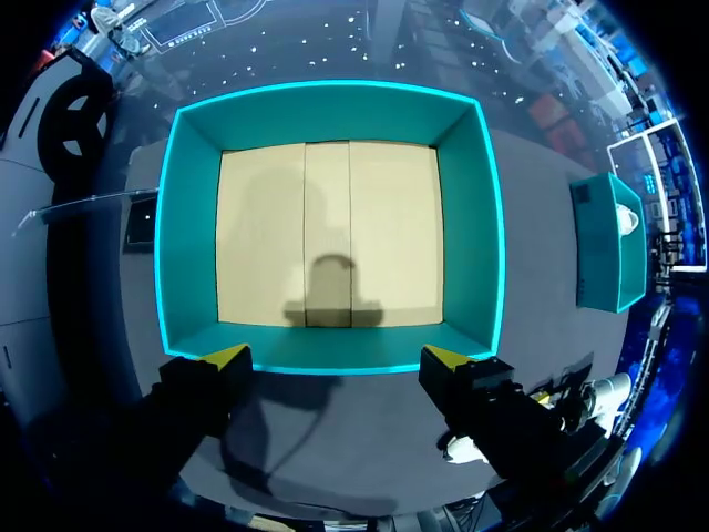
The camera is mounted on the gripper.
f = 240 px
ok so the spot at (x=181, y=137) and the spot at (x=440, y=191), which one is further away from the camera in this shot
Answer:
The spot at (x=440, y=191).
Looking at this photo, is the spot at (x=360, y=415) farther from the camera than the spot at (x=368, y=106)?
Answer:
Yes.
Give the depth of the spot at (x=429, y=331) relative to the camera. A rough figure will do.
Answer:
30 centimeters.
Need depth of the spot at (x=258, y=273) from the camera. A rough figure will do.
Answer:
33 centimeters.
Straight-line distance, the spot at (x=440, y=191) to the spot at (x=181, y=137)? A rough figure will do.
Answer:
38 centimeters.
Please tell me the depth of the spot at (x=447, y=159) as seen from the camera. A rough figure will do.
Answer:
30 centimeters.
